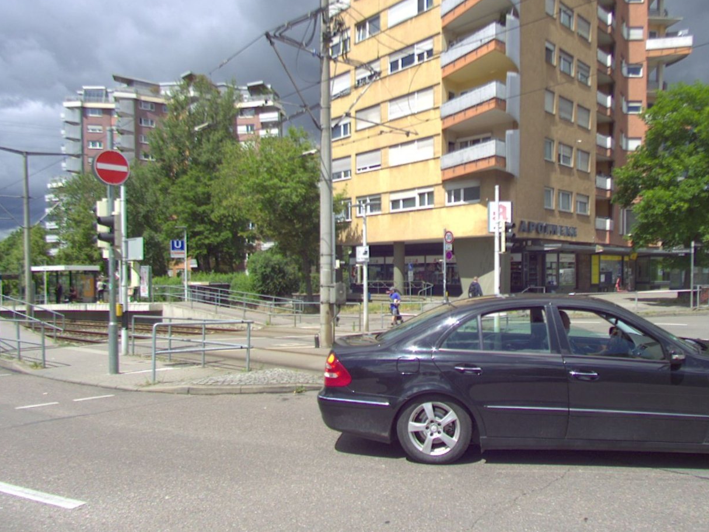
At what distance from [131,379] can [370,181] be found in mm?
28821

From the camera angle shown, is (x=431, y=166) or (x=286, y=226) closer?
(x=431, y=166)

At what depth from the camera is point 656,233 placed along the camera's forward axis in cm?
2767

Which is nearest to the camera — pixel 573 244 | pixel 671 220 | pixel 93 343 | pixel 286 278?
pixel 93 343

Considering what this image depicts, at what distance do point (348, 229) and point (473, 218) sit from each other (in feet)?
34.9

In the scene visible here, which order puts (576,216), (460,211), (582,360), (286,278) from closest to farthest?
1. (582,360)
2. (460,211)
3. (576,216)
4. (286,278)

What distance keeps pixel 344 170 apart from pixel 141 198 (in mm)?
37007

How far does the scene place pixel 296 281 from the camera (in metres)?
43.8

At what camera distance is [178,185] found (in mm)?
67203

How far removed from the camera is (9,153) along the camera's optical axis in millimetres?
34357

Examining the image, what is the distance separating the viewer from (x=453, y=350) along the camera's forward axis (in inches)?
190

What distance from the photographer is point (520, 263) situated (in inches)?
1517

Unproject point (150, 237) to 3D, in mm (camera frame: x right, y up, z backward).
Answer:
(-23000, 3046, -67885)

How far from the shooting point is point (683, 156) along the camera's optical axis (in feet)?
82.0

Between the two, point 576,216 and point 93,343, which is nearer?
point 93,343

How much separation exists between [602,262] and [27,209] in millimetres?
36543

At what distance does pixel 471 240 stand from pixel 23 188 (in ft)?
84.5

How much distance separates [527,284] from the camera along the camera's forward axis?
3338 centimetres

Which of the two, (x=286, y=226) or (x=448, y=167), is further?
(x=286, y=226)

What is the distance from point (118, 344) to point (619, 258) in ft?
115

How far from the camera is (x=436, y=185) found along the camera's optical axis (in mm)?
32989

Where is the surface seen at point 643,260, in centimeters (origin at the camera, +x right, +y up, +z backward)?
(2460, 49, -4801)

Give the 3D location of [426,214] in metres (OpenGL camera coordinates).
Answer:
(4.18, 2.89, -33.57)
